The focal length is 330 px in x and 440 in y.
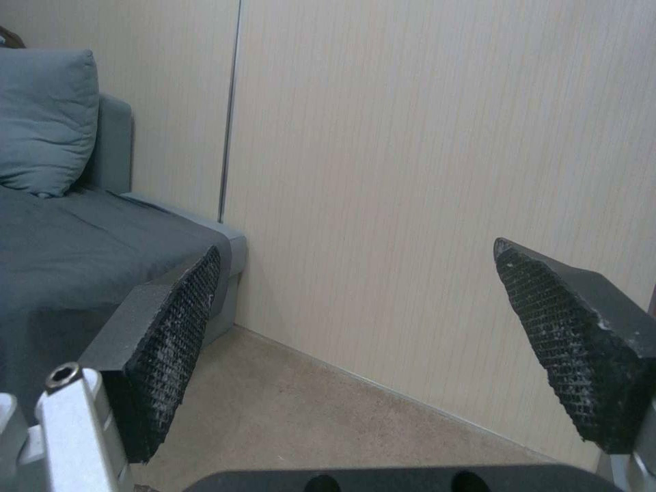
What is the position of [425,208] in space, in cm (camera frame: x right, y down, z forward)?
(28.6, -8.9, 99.7)

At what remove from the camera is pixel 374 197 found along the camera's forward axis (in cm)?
104.1

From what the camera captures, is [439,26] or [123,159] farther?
[123,159]

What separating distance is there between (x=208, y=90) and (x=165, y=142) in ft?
0.779

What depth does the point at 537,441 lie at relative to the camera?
0.972m

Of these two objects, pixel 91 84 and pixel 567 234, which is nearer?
pixel 567 234

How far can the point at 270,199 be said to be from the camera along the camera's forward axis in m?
1.151

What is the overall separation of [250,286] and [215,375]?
29.6 centimetres

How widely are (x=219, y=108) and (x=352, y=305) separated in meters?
0.697

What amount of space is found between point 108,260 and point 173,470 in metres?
0.363

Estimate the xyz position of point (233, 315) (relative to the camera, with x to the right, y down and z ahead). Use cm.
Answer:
(-35.0, 18.5, 121.9)

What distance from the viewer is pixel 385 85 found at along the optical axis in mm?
994

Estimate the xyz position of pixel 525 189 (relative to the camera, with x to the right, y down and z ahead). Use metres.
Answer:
(0.537, -0.120, 0.909)

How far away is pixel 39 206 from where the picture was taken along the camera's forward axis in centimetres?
91.3

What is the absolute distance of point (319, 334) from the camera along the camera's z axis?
1152mm

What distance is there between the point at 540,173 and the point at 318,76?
2.213ft

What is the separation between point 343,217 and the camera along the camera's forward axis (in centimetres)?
107.9

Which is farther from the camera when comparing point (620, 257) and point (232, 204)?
point (232, 204)

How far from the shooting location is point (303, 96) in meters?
1.078

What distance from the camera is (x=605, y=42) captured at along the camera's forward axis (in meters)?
0.820

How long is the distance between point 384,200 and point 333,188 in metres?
0.168
